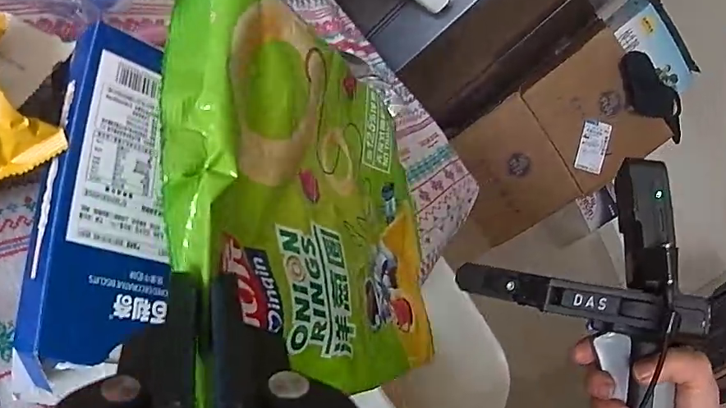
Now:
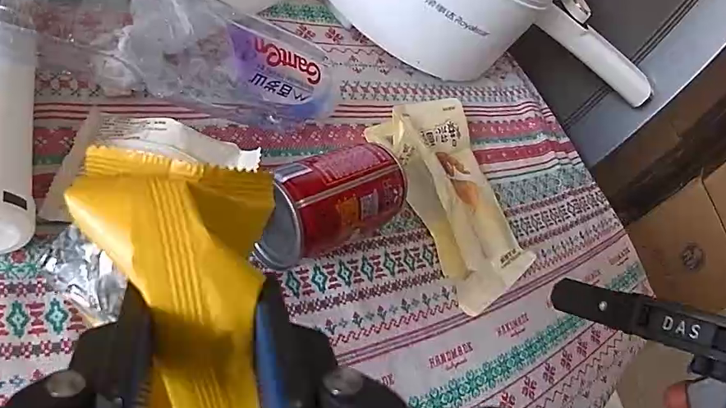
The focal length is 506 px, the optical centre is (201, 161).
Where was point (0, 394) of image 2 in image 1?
out of view
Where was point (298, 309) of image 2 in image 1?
hidden
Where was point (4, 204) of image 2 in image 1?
out of view
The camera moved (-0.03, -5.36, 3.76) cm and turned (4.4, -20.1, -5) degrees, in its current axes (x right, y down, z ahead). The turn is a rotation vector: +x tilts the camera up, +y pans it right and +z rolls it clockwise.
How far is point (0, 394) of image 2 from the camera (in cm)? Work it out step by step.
In image 1: out of view, so can't triangulate
Depth by eye: about 18.6 cm
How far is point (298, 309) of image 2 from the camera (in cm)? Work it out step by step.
In image 1: hidden, so can't triangulate
Depth by eye: about 25.7 cm
